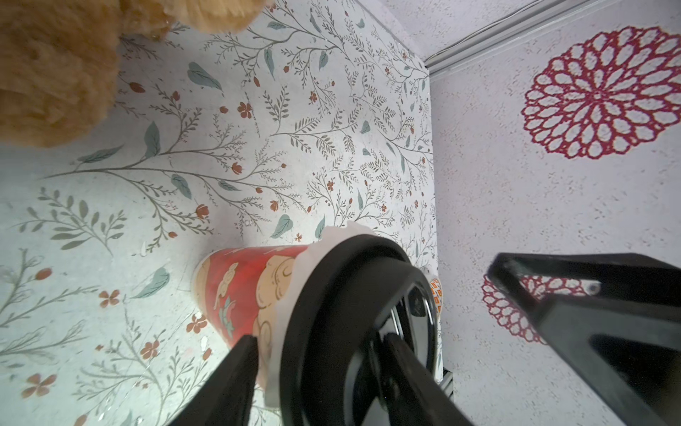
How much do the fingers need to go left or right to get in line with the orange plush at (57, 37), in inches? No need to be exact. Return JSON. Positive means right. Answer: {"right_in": -5}
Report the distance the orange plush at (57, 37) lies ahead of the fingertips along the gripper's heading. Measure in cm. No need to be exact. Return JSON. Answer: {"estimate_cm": 8}
